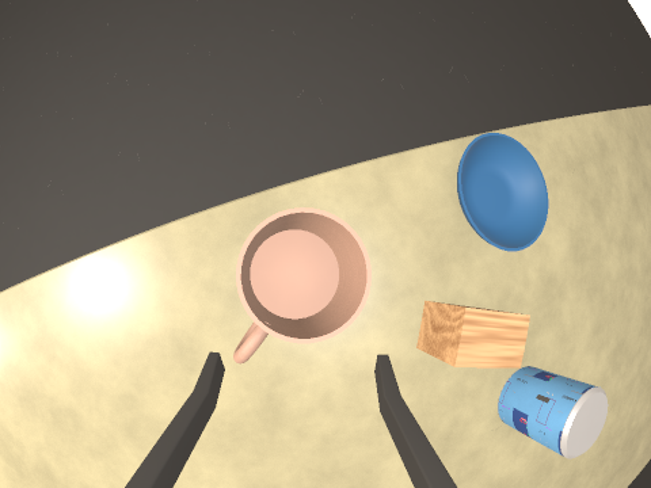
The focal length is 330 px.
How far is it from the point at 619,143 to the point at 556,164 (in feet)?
0.694

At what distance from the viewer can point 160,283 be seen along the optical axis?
267 millimetres

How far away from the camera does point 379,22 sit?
4.176ft

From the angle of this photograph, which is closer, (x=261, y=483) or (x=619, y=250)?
(x=261, y=483)

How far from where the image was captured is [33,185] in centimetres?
97.3

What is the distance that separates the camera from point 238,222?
0.282 metres

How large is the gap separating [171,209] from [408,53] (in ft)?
3.872

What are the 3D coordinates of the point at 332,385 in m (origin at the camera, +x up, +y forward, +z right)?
(-0.129, 0.284, 0.007)

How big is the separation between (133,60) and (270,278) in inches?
53.49

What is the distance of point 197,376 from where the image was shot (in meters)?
0.265

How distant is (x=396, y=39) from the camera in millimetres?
1277

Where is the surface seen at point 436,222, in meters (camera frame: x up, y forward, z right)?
(0.021, 0.313, 0.108)

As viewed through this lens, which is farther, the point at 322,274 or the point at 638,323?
the point at 638,323

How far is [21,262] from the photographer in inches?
37.08

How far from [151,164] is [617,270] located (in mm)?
1323

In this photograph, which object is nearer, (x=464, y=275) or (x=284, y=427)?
(x=284, y=427)

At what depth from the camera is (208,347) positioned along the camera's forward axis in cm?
26.9
